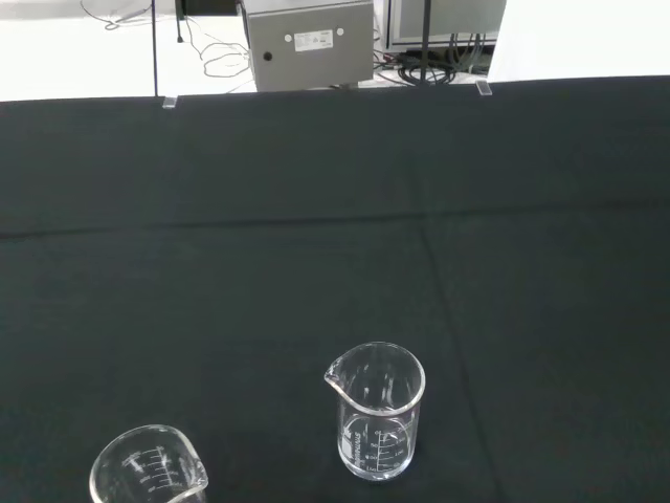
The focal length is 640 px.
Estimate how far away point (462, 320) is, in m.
0.66
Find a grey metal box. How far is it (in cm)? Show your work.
Position in the image: (307, 41)
Opposite edges: (250, 45), (372, 45)
Size in pixels = 372 - 250 = 122 px
Actual size ≈ 39.6 cm
Depth = focal length × actual size / size in pixels = 640 × 39.6 / 122 = 207.7 cm
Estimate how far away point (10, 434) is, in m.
0.56
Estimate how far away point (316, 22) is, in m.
2.04
